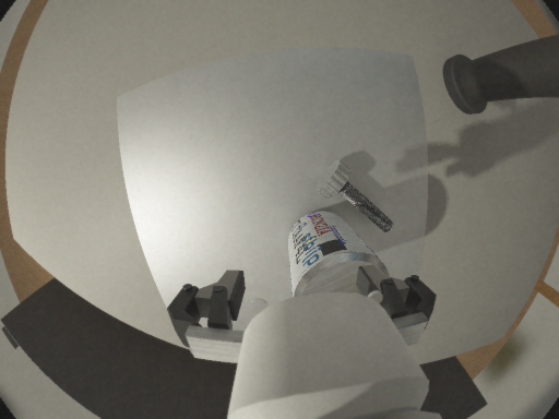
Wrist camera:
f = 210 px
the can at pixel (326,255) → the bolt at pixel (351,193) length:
9.1cm
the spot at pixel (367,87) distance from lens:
19.4cm
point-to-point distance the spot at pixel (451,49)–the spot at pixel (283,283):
42.3cm
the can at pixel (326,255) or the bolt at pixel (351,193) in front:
The can
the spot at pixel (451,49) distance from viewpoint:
16.8cm
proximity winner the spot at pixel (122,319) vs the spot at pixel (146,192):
The spot at pixel (146,192)
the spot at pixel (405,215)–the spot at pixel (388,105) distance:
13.6cm
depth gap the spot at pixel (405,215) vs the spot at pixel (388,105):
3.3cm
